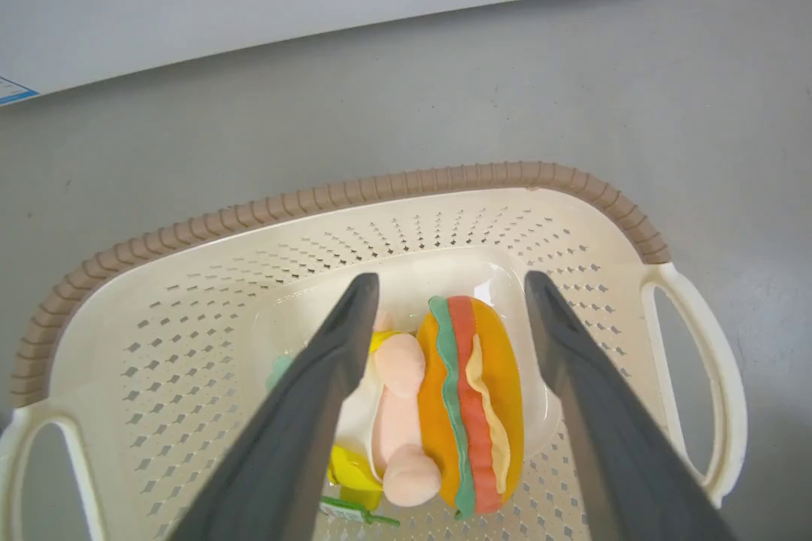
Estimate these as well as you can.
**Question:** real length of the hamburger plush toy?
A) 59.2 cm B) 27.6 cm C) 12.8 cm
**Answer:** C) 12.8 cm

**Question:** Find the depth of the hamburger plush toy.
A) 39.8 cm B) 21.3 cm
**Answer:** B) 21.3 cm

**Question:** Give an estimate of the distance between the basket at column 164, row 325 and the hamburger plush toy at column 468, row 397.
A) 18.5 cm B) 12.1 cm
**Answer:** A) 18.5 cm

